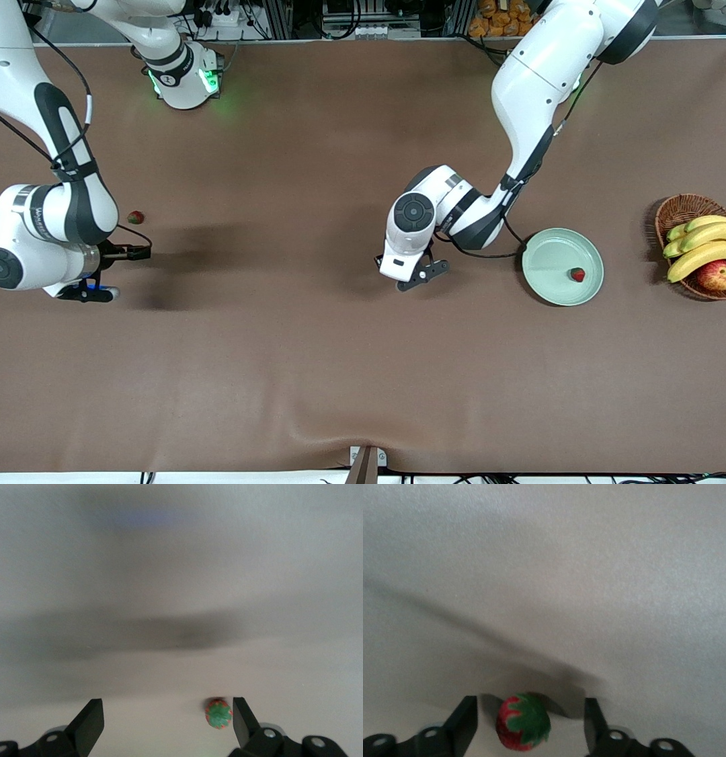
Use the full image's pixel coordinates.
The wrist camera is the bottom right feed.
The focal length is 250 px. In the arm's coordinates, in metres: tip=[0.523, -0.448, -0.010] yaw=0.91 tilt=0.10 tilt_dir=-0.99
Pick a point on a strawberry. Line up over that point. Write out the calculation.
Strawberry: pixel (523, 723)
Where the gripper would land: (530, 717)
Gap right in the image ≈ -0.001 m
Gap up in the image ≈ 0.012 m (measured in the arm's xy plane; from this camera angle, the point appears below the landing spot)
Image right, in the arm's axes = (cos(yaw), sin(yaw)) = (cos(0.91), sin(0.91)) = (0.614, 0.790)
Image up, in the arm's axes = (-sin(yaw), cos(yaw)) = (-0.790, 0.614)
Move = gap right × image right + gap up × image up = -0.001 × (0.614, 0.790) + 0.012 × (-0.790, 0.614) = (-0.010, 0.007) m
New position = tip + move = (0.523, -0.448) + (-0.010, 0.007) = (0.513, -0.441) m
Length of the move = √((-0.010)² + 0.007²) = 0.012 m
Lined up already (within 0.02 m)? 0.012 < 0.02, so yes
